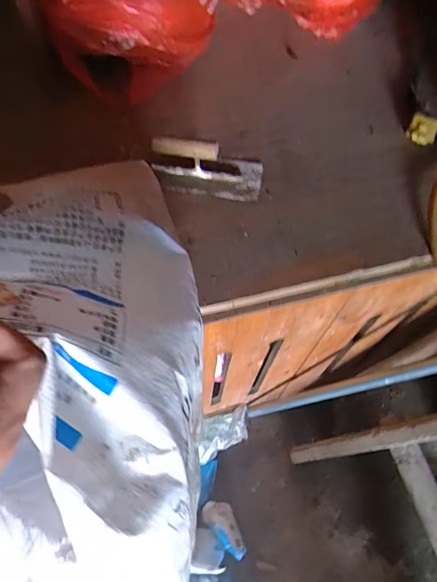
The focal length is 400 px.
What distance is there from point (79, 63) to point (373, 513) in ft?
3.953

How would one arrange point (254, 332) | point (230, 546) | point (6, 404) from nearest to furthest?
point (6, 404)
point (254, 332)
point (230, 546)

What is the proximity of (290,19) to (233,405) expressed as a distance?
0.829 meters

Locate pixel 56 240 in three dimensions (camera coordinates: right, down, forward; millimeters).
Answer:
(-145, -46, 361)

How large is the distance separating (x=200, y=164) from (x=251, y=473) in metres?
0.835

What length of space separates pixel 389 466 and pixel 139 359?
1.002 metres

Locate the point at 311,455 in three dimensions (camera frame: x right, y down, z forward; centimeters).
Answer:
(22.5, 39.9, 96.4)

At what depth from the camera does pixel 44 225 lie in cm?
35.3

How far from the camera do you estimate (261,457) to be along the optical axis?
1084 mm

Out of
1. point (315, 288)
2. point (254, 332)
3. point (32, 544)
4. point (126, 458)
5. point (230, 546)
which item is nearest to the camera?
point (126, 458)

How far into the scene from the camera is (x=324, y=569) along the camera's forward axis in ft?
3.209

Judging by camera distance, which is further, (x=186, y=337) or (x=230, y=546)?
(x=230, y=546)

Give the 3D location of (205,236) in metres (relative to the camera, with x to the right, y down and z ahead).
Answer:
(-0.017, -0.075, 0.552)

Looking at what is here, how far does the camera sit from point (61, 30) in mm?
640

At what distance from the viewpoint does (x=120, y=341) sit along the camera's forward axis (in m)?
0.280

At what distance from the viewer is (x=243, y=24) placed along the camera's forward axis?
0.725 meters

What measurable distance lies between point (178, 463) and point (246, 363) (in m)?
0.459

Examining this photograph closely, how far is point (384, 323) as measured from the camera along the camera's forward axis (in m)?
0.748

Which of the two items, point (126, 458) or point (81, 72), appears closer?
point (126, 458)

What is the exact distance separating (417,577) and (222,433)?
0.595 m

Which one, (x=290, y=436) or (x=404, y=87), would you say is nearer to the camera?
(x=404, y=87)

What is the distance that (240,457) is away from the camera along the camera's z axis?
1094 mm

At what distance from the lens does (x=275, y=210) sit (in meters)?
0.578
